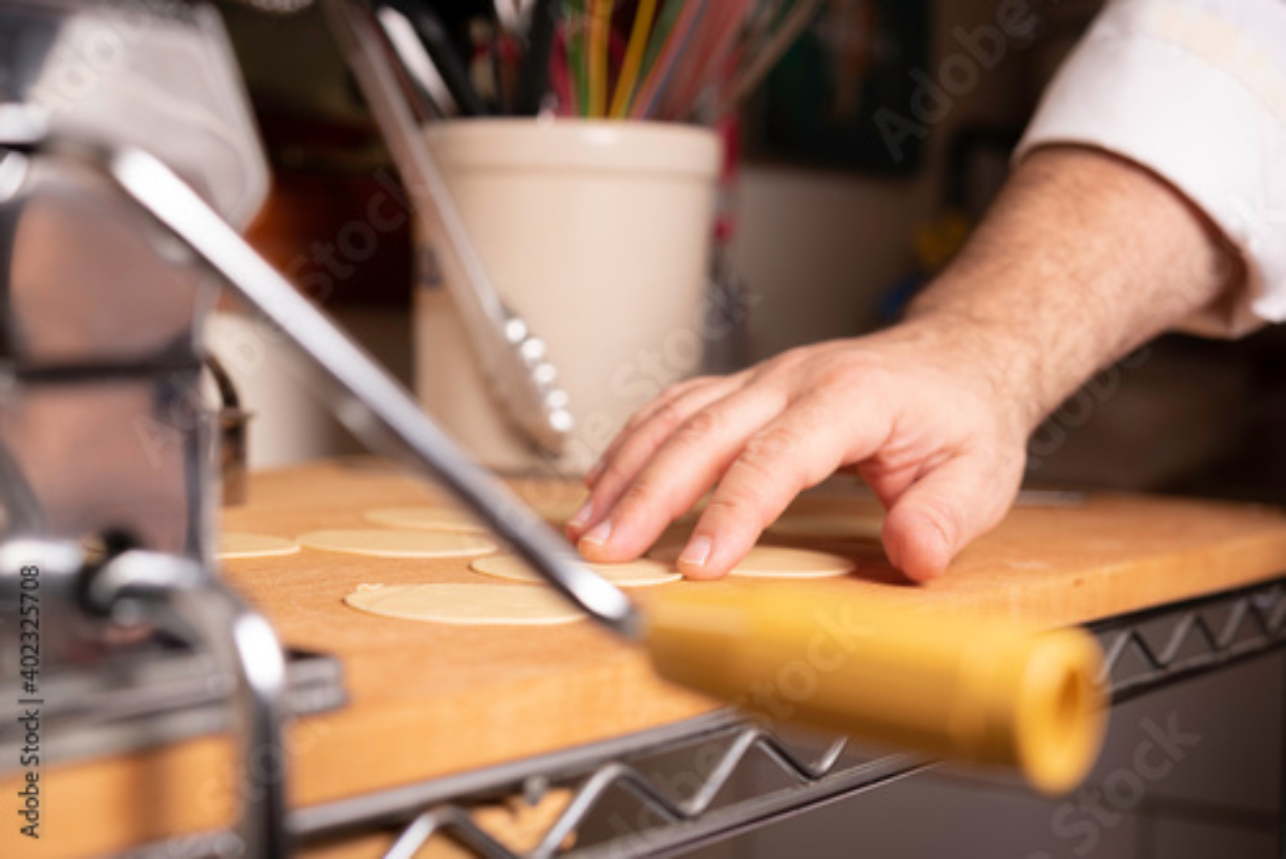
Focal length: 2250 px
Test: the metal crank handle at (363, 387) width greater than 0.03 m? Yes or no?
no
